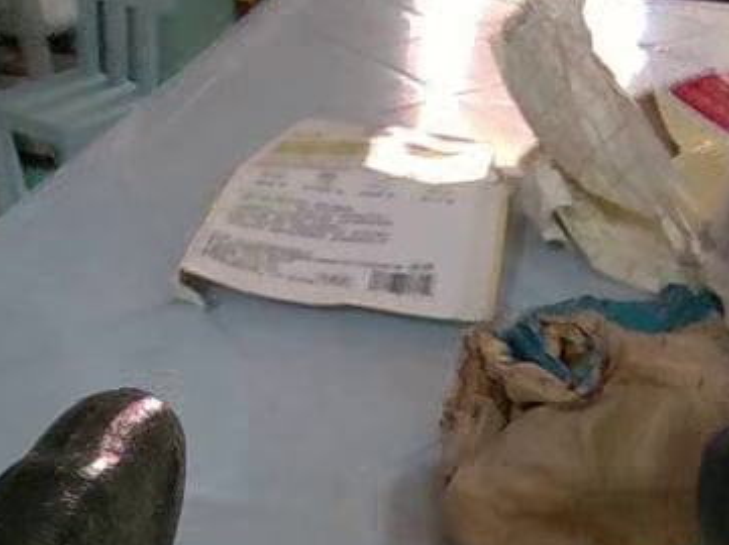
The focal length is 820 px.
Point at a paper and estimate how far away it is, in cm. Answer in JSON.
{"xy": [384, 219], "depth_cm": 29.7}
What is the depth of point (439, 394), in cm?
24.3
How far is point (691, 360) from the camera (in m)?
0.214
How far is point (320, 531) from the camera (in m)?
0.198
